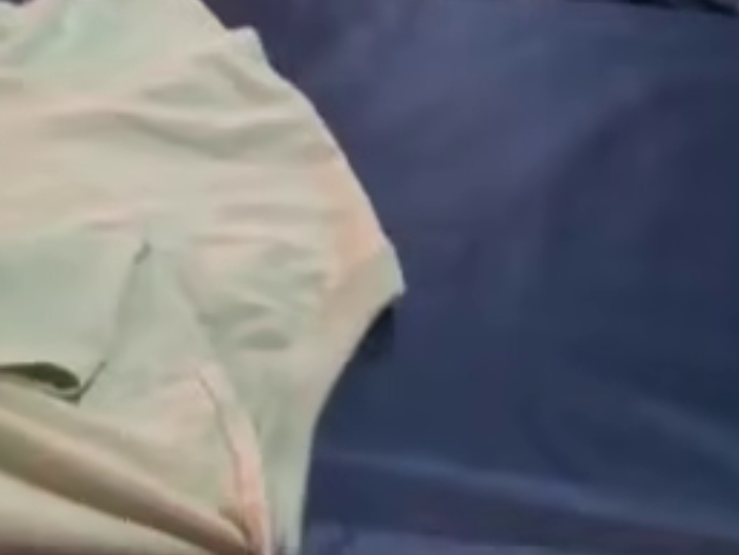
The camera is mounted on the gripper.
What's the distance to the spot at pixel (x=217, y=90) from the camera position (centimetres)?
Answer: 43.7 cm
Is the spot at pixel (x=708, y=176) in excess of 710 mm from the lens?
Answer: no
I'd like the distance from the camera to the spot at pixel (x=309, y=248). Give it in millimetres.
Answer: 354 mm
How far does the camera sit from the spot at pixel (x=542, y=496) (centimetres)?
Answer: 28.8 cm
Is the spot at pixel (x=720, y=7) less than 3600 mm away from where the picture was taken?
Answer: yes
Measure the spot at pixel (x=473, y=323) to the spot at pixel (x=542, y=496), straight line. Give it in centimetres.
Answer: 7.7 cm
